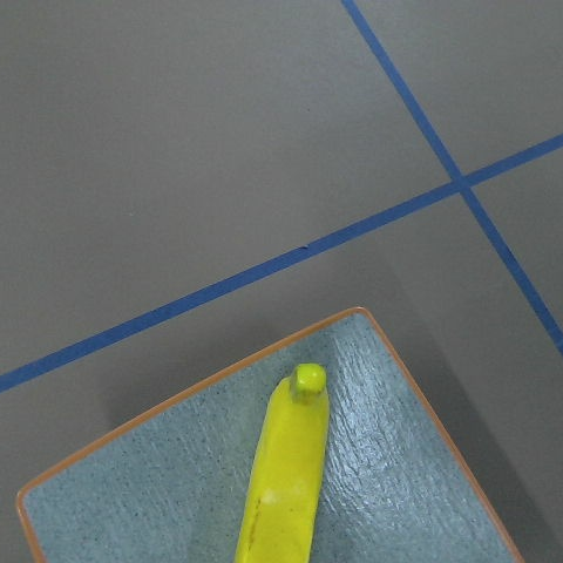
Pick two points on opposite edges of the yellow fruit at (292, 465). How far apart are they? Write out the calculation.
Actual size ≈ 3.4 cm
Endpoints: (254, 459), (321, 470)
Size in pixels = √((321 − 254)² + (470 − 459)²) = 68 px
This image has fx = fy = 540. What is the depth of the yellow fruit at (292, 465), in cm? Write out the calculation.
Depth = focal length × actual size ÷ size in pixels = 540 × 3.4 ÷ 68 = 27.0 cm
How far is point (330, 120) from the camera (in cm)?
42.7
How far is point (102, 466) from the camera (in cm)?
28.0
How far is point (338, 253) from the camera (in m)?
0.394
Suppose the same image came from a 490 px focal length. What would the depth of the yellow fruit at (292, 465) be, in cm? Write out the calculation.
Depth = focal length × actual size ÷ size in pixels = 490 × 3.4 ÷ 68 = 24.5 cm
